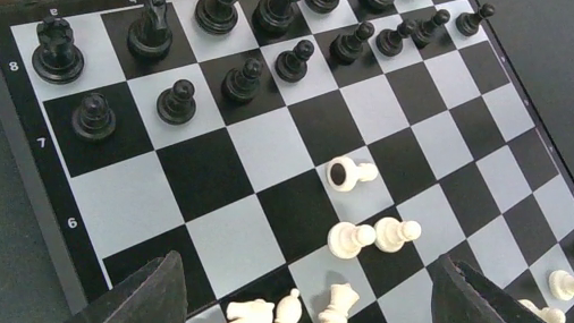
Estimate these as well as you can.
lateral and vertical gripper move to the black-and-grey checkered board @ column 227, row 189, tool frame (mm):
35 left, 31 down
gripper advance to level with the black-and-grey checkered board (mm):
83
